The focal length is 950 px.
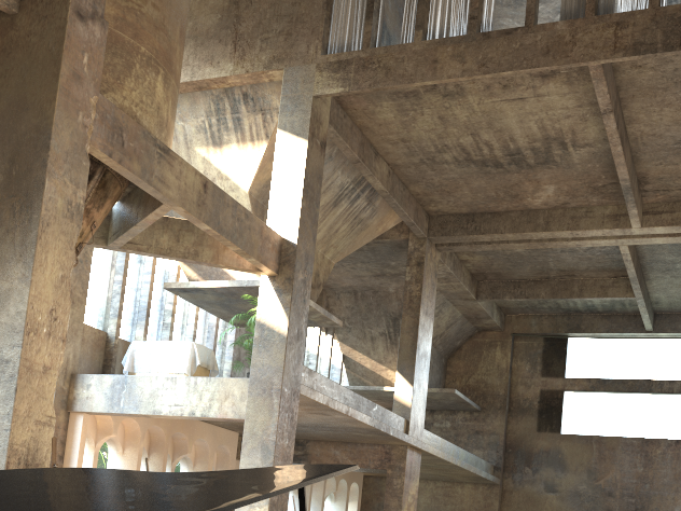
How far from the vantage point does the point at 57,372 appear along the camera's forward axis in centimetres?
910

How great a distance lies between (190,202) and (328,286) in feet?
48.5

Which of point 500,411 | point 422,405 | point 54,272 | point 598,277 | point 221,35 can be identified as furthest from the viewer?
point 500,411

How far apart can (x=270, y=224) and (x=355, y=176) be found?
4.77 m

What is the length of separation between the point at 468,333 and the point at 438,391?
12.3 feet

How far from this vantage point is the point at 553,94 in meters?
17.2

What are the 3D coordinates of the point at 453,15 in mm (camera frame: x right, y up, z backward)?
(1778, 3785, -16526)

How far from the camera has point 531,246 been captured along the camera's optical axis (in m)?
23.1

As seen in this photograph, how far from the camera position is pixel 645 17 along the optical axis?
1489 centimetres

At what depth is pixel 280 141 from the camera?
16612mm

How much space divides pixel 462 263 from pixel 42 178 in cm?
1848

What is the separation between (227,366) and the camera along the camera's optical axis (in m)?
22.9

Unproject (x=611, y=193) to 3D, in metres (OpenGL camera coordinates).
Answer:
(5.68, 1.22, -21.14)

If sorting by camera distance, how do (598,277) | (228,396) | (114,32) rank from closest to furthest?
(114,32) → (228,396) → (598,277)

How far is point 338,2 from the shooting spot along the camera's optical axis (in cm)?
1741

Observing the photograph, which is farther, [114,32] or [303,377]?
[303,377]

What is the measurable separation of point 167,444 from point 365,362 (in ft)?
35.4

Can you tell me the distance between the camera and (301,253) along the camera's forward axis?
16003mm

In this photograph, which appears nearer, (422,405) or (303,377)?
(303,377)

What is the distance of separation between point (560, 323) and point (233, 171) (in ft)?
51.2

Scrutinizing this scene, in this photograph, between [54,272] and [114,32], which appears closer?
[54,272]

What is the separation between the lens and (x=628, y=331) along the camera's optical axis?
97.7 feet

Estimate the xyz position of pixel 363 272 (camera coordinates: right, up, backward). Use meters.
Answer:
(0.62, -0.47, -26.25)
